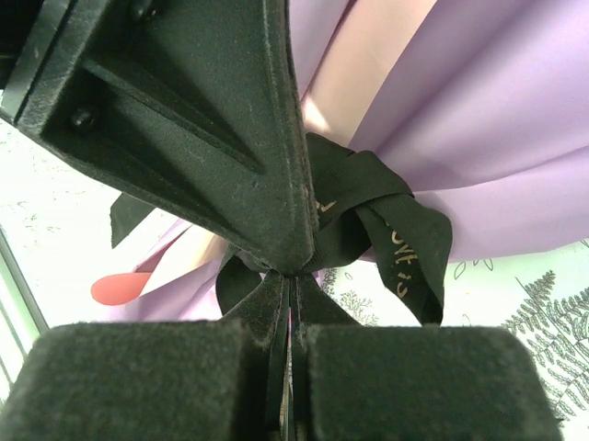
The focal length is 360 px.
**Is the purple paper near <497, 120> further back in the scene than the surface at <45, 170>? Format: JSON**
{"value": false}

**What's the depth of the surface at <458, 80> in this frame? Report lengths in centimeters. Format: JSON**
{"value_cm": 15}

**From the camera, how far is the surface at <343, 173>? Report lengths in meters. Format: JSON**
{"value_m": 0.14}

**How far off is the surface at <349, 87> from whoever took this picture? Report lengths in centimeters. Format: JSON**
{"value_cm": 16}

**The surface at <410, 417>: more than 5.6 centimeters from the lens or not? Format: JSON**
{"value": false}

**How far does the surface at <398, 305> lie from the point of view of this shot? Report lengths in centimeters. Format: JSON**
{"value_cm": 20}

